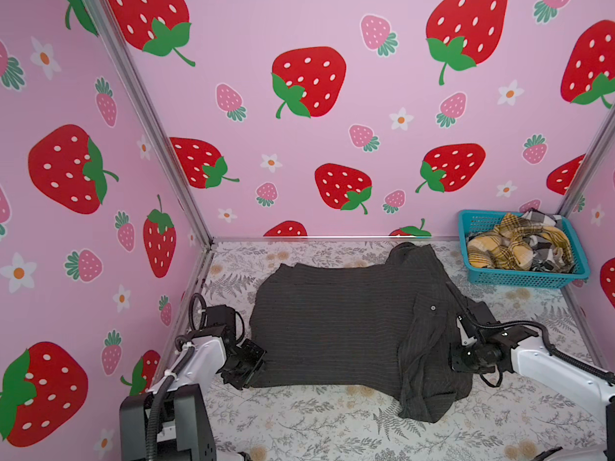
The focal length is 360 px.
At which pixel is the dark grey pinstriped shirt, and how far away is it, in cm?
(393, 329), 93.2 cm
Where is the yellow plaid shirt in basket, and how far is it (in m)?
(506, 246), 1.078 m
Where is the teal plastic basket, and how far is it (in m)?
(469, 221), 1.190 m
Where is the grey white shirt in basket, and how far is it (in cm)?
(544, 256), 102.1 cm
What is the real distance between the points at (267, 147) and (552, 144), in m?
0.80
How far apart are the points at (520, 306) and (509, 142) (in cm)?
47.3
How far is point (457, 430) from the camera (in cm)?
84.2
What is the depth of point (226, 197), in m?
1.13
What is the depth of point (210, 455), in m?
0.47
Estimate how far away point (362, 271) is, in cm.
116.0
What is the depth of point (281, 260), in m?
1.18
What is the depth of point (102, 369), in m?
0.77
